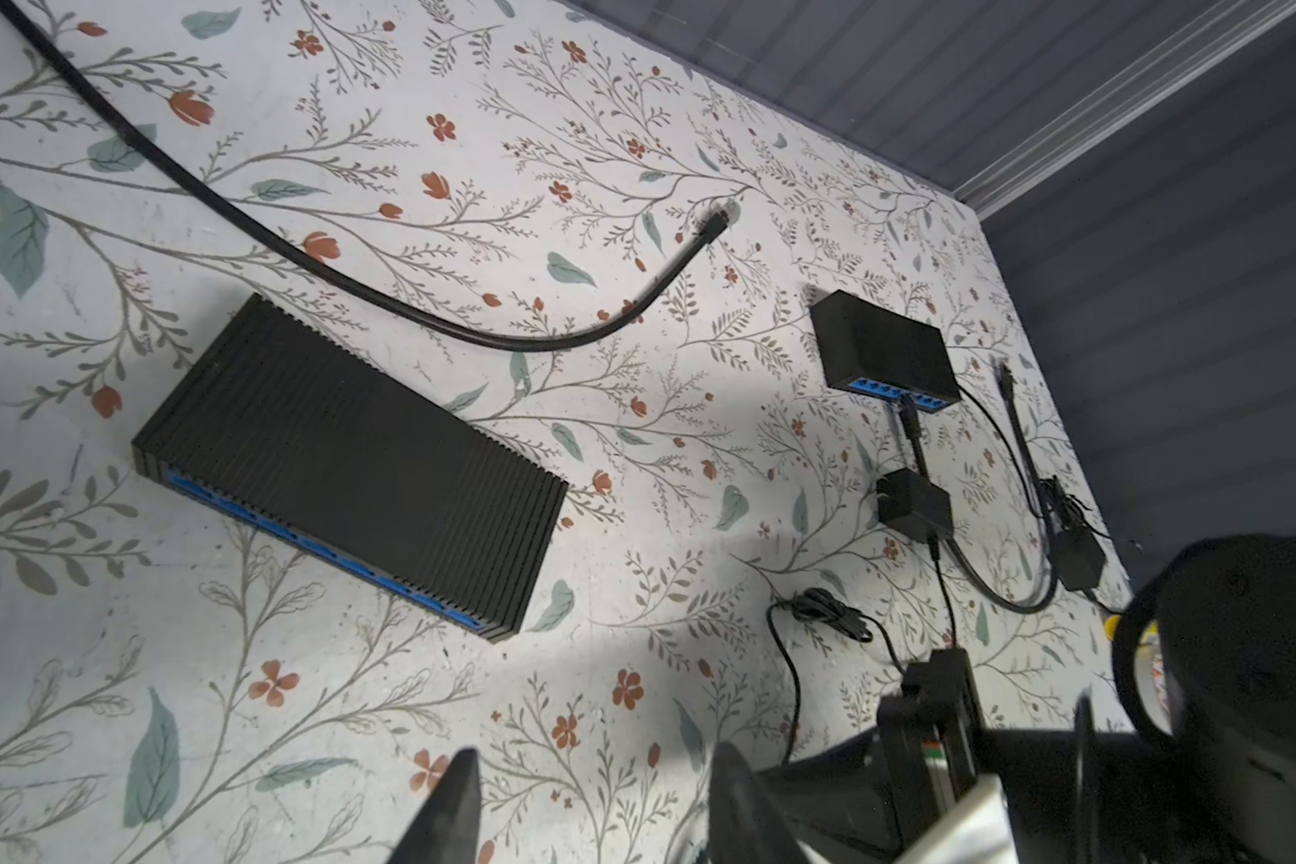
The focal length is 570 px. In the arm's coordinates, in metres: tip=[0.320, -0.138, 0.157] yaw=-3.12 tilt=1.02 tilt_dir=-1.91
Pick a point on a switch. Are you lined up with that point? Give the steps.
Switch: at (353, 462)
Where the gripper would land if lowered vertically: (390, 766)
Offset right in the picture ≈ -0.033 m
Offset up in the picture ≈ 0.093 m
Picture right, in the arm's axes = (cos(yaw), sin(yaw)) = (cos(-3.12), sin(-3.12)) = (-1.000, -0.022)
Picture up, in the arm's axes = (-sin(yaw), cos(yaw)) = (0.022, -1.000)
Move = offset right * picture right + offset up * picture up = -0.033 * (-1.000, -0.022) + 0.093 * (0.022, -1.000) = (0.035, -0.092) m
New position = tip + move = (0.320, -0.138) + (0.035, -0.092) = (0.355, -0.230) m
Distance to move = sqrt(0.035^2 + (-0.092)^2) = 0.098 m
Lined up (within 0.02 m)? 0.098 >= 0.02, so no
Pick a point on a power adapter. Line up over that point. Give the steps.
Power adapter: at (916, 503)
Where the gripper would land if lowered vertically: (390, 766)
Offset right in the picture ≈ 0.327 m
Offset up in the picture ≈ 0.146 m
Picture right, in the arm's axes = (cos(yaw), sin(yaw)) = (cos(-3.12), sin(-3.12)) = (-1.000, -0.022)
Picture up, in the arm's axes = (-sin(yaw), cos(yaw)) = (0.022, -1.000)
Move = offset right * picture right + offset up * picture up = 0.327 * (-1.000, -0.022) + 0.146 * (0.022, -1.000) = (-0.324, -0.153) m
New position = tip + move = (0.320, -0.138) + (-0.324, -0.153) = (-0.004, -0.291) m
Distance to move = sqrt((-0.324)^2 + (-0.153)^2) = 0.358 m
Lined up before the move (within 0.02 m)? 0.358 >= 0.02, so no
